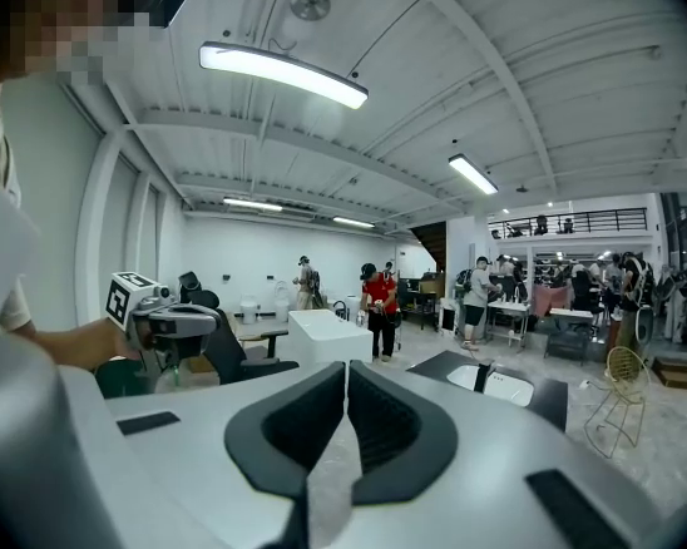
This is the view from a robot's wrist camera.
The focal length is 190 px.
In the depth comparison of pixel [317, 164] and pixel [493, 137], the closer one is pixel [493, 137].
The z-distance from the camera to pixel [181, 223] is 3.5 meters.
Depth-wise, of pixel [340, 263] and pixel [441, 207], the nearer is pixel [441, 207].
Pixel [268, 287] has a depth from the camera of 4.9 meters.
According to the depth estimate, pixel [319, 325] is 2.5 meters from the camera.
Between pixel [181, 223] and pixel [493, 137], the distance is 5.8 meters.
